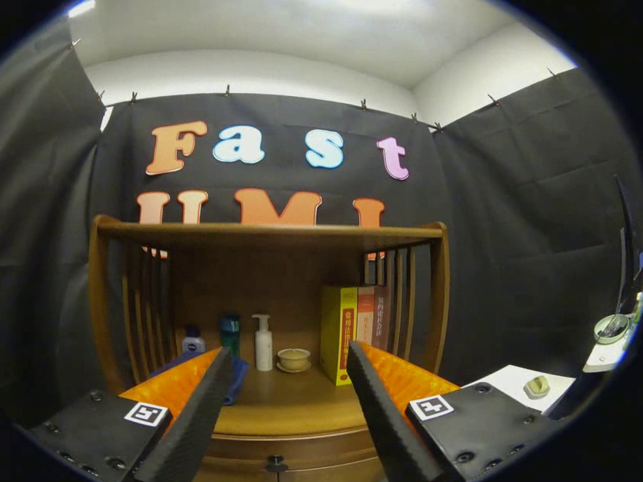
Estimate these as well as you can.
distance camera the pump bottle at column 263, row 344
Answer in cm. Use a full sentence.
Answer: The pump bottle at column 263, row 344 lies at roughly 62.6 cm from the camera.
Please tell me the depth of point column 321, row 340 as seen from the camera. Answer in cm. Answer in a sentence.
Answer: The distance between the camera and point column 321, row 340 comes out to 68.0 cm.
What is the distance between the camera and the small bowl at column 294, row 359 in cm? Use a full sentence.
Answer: In this image, the depth of the small bowl at column 294, row 359 is roughly 59.1 cm.
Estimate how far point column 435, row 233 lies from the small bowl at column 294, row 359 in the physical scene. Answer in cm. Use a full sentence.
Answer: The distance from the small bowl at column 294, row 359 to point column 435, row 233 is 49.1 cm.
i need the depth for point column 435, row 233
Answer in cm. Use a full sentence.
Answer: From the look of it, point column 435, row 233 is 40.9 cm from the camera.
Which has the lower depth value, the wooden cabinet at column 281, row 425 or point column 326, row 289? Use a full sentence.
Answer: Looking at the wooden cabinet at column 281, row 425 and point column 326, row 289, what sits nearer the lens is the wooden cabinet at column 281, row 425.
